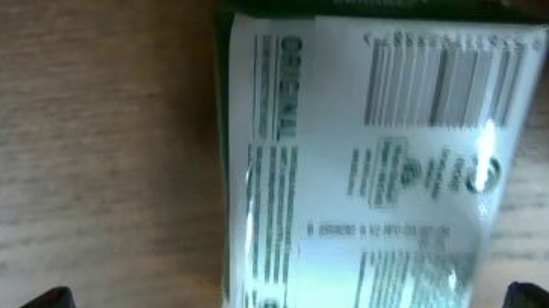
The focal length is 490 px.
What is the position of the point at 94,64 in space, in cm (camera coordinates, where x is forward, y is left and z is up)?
(10.7, 3.8, 1.9)

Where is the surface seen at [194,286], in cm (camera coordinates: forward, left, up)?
(13.9, 2.2, -3.7)

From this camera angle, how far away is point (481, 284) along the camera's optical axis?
0.141m

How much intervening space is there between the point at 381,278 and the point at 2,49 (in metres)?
0.092

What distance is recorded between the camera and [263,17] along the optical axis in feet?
0.244

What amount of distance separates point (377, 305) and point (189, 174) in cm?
5.3

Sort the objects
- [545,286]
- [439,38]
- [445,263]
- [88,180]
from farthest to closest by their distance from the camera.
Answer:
[545,286], [88,180], [445,263], [439,38]

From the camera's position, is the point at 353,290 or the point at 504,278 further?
the point at 504,278

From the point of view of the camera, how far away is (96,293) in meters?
0.140

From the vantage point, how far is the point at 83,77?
4.26 inches

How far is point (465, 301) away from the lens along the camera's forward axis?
0.343ft

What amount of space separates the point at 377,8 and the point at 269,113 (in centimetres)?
2.5

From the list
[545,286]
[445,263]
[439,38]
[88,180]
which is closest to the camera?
[439,38]

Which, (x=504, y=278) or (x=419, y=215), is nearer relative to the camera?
(x=419, y=215)

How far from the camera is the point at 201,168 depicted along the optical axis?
120 millimetres

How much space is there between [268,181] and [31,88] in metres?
0.060

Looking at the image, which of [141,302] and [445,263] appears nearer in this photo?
[445,263]

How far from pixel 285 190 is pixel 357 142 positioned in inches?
0.62

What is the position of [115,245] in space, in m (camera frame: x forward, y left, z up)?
(0.131, 0.041, -0.024)

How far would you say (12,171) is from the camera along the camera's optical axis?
4.71 inches

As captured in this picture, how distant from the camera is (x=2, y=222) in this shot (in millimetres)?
127

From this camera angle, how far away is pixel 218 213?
0.127 m

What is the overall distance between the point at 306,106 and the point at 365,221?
1.04 inches
